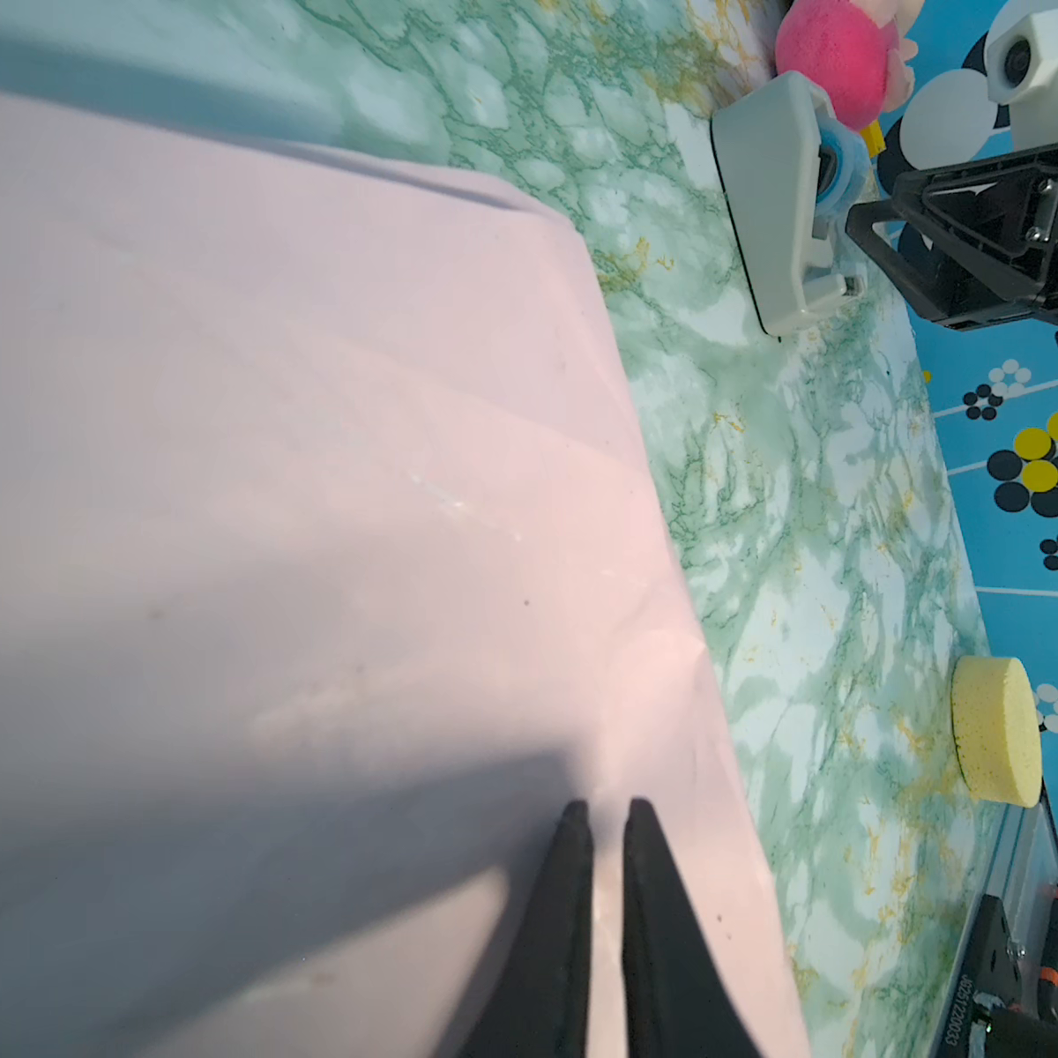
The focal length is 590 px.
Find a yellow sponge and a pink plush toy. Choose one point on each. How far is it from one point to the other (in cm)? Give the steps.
Yellow sponge: at (998, 740), depth ≈ 42.3 cm
Pink plush toy: at (845, 46), depth ≈ 35.6 cm
Offset across the image ≈ 43.8 cm
Depth offset = 42.3 - 35.6 = 6.7 cm
Total distance = √(offset across the image² + depth offset²) = √(43.8² + 6.7²) = 44.3 cm
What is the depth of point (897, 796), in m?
0.35
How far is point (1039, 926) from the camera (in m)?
0.49
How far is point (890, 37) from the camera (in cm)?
36.0
